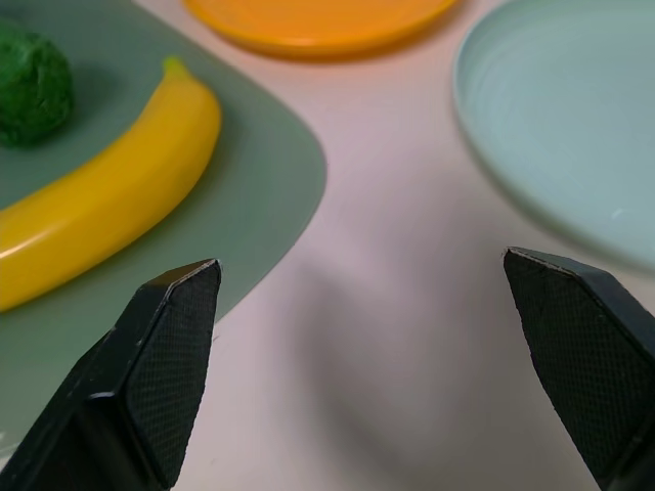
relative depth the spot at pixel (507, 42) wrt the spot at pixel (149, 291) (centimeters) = 14.9
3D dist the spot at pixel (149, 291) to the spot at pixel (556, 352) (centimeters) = 7.8
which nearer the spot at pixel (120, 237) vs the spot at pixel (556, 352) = spot at pixel (556, 352)
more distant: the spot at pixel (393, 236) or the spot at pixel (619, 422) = spot at pixel (393, 236)
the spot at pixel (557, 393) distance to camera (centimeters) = 7.8
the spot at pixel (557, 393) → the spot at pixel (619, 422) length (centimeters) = 1.6
